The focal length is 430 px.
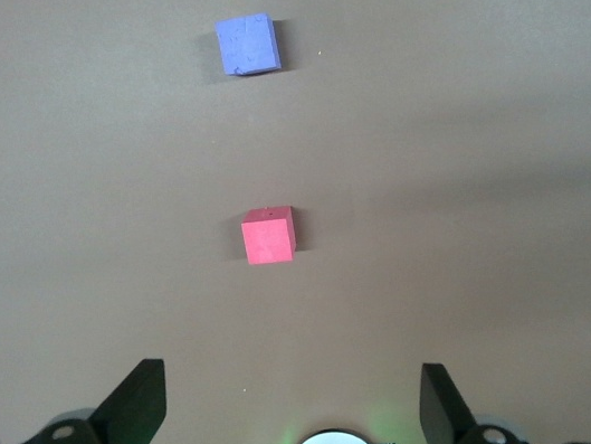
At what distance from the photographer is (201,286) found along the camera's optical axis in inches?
26.20

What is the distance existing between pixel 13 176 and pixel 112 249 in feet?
0.549

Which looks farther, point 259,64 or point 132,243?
point 132,243

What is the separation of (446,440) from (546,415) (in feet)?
2.407

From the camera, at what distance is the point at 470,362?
0.671 metres

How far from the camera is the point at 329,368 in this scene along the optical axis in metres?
0.693

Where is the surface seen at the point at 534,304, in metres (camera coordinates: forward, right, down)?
(0.634, 0.363, 0.126)

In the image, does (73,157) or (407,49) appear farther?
(73,157)

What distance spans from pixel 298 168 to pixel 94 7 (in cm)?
32.7

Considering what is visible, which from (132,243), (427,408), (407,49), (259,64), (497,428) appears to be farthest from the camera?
(132,243)

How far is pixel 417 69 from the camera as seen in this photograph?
548 millimetres

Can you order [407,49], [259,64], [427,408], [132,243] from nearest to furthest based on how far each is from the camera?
1. [427,408]
2. [259,64]
3. [407,49]
4. [132,243]

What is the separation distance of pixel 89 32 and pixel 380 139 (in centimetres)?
39.9

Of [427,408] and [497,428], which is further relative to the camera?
[427,408]

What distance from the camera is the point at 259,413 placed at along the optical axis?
0.730m

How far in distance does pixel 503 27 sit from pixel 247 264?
0.468 m

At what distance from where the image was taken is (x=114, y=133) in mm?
604

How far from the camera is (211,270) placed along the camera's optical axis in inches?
25.82

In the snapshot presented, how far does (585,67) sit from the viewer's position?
530 millimetres

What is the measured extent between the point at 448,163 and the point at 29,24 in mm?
574

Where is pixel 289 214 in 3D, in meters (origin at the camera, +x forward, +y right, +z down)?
(0.598, -0.007, -0.011)

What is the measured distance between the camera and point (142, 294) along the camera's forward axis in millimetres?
677

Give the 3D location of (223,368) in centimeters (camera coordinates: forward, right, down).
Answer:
(70.7, -11.5, 23.7)
